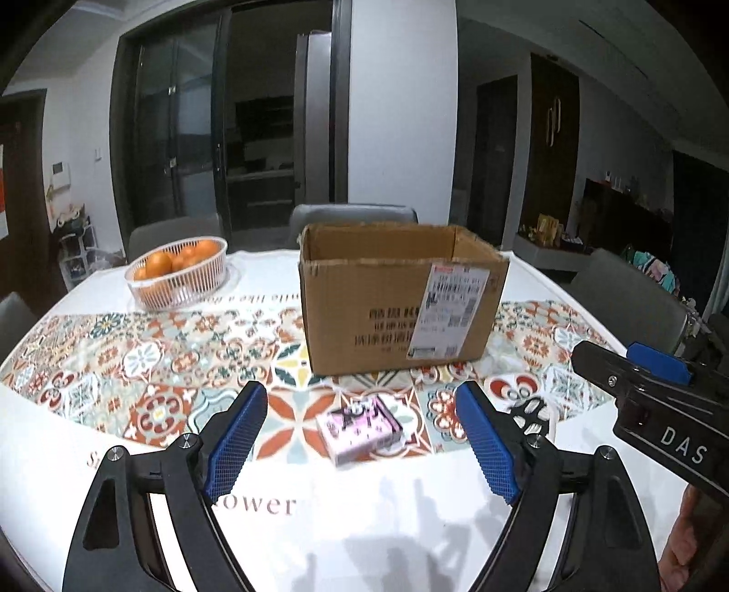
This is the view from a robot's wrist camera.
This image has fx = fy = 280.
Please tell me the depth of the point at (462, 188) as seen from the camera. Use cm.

approx. 324.7 centimetres

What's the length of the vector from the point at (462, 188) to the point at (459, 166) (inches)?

approx. 11.9 inches

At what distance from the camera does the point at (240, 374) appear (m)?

approx. 0.333 metres

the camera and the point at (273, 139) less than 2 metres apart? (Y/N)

N

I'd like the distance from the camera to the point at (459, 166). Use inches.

approx. 122.7 inches

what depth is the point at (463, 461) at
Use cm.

approx. 23.4 centimetres

